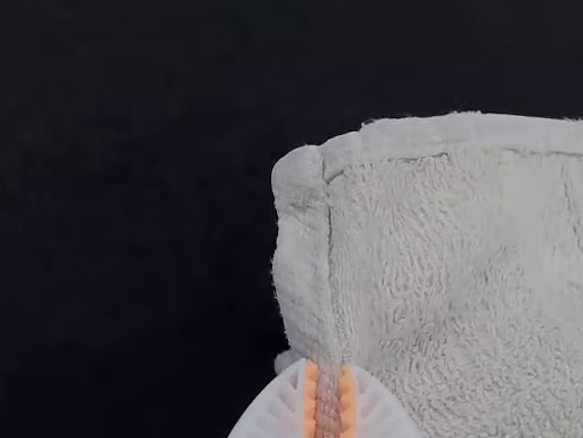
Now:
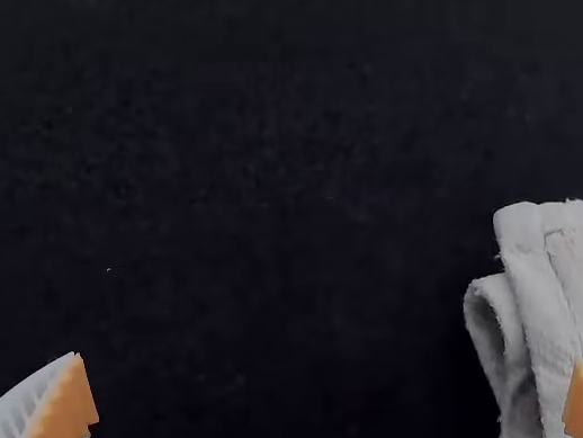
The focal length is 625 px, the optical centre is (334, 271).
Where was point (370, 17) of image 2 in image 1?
[177, 95]
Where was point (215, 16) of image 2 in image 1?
[12, 133]
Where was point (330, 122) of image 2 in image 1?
[133, 251]
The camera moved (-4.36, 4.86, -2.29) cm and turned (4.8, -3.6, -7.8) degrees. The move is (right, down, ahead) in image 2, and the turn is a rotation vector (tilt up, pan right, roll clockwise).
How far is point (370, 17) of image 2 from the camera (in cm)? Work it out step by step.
In image 1: (177, 95)
Lens distortion: too large to triangulate
Estimated depth ~ 21.1 cm
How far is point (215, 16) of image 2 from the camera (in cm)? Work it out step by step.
In image 1: (12, 133)
Lens distortion: too large to triangulate
Estimated depth ~ 20.2 cm
